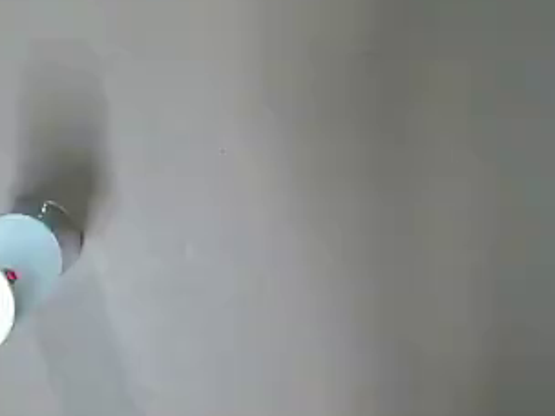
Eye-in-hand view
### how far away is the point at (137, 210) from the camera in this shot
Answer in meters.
Around 0.528 m.

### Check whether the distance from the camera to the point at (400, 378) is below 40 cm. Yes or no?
No.

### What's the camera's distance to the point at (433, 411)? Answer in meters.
It's about 0.568 m away.

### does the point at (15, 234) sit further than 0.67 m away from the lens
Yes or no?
No.

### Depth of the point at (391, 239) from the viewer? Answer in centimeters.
Depth: 54.5 cm.

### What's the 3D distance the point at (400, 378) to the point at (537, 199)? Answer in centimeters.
About 16.9 cm.

